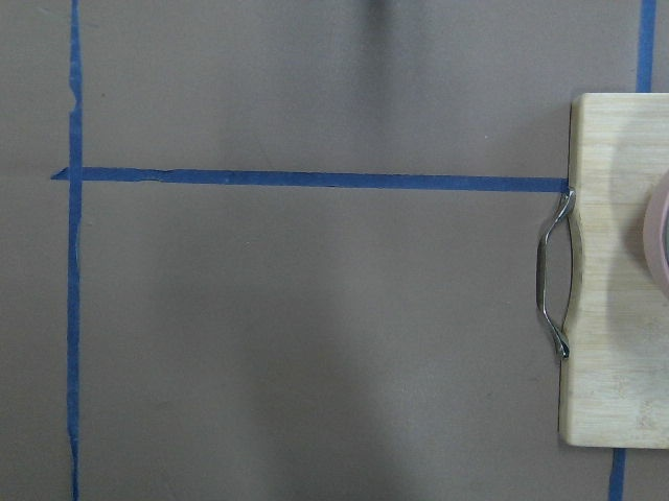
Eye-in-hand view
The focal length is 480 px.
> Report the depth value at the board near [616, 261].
32.2 centimetres from the camera.
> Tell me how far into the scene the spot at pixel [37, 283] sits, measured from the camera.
36.4 centimetres, roughly.
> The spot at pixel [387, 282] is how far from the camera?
I'd say 34.8 centimetres.
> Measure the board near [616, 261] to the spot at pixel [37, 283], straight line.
Approximately 41.5 centimetres.
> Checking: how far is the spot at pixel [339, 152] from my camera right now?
34.5 centimetres.
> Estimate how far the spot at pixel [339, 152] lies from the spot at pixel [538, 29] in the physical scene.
About 16.1 centimetres.
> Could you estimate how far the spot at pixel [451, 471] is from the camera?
It's 35.2 centimetres away.
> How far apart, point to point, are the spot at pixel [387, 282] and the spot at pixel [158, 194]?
17.9 centimetres or so.
